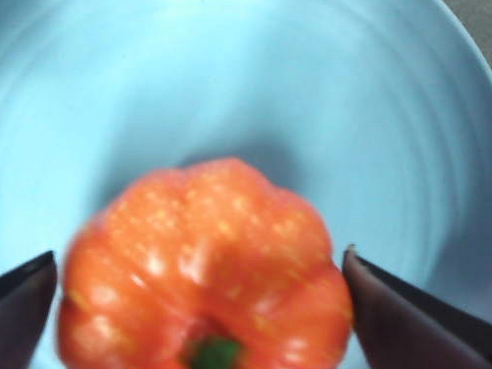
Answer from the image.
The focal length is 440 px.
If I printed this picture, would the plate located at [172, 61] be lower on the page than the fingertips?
No.
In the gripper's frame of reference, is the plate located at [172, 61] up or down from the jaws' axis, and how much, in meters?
Up 0.053 meters.
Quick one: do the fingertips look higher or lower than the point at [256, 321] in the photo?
Higher.
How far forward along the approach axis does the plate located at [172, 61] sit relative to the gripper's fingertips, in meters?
0.053 meters.
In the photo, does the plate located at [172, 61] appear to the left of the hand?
Yes.
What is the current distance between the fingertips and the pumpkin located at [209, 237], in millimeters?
29 millimeters.
